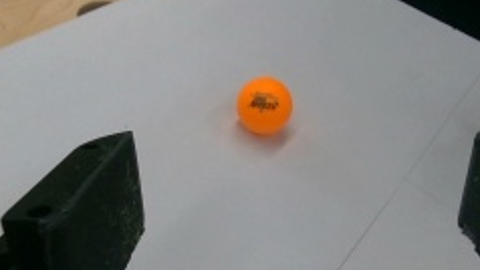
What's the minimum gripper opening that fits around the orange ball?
The span of the orange ball from edge to edge is 38 millimetres.
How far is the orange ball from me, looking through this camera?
The camera is separated from the orange ball by 297 millimetres.
